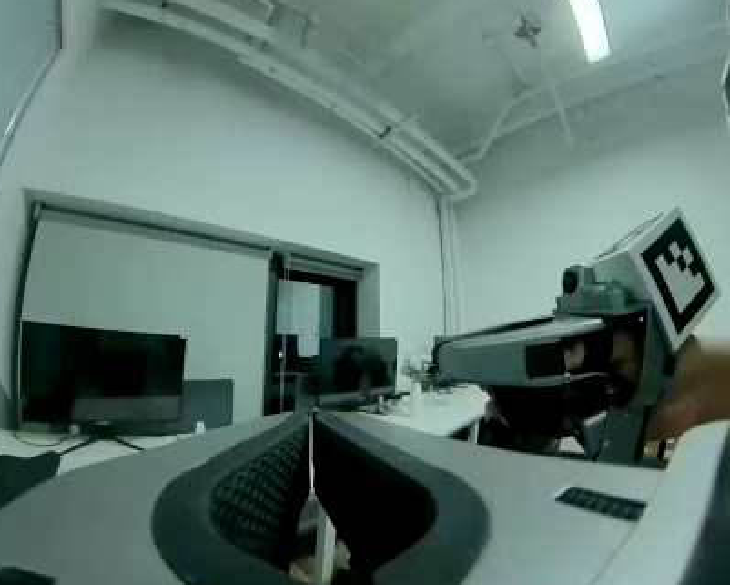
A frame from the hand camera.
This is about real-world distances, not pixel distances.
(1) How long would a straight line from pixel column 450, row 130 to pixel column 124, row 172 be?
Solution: 319.2 centimetres
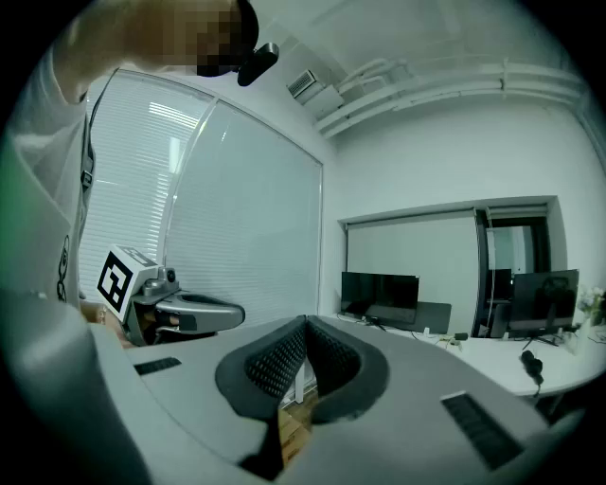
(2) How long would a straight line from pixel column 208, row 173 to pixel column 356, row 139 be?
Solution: 177.5 centimetres
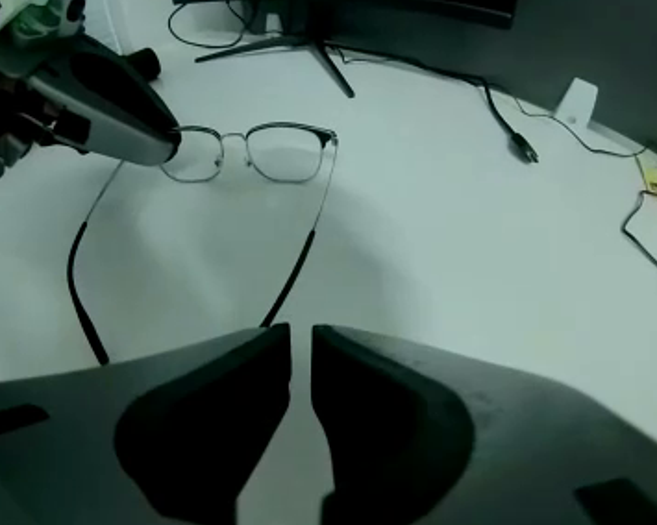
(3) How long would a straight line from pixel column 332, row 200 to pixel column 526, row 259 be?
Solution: 14.0 centimetres
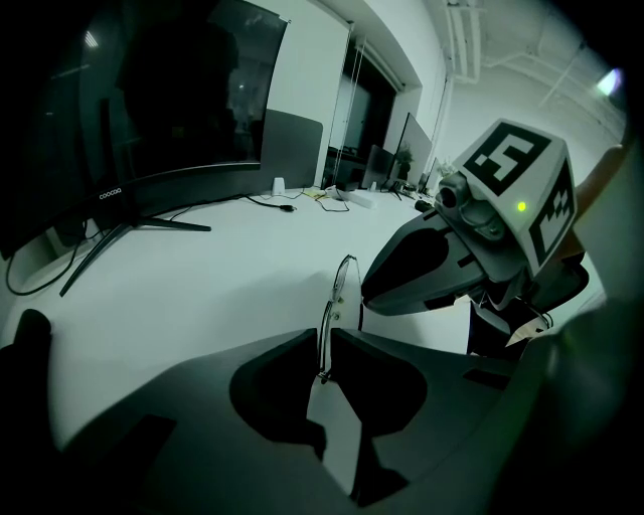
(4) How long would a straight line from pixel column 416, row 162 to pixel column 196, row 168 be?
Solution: 121.9 centimetres
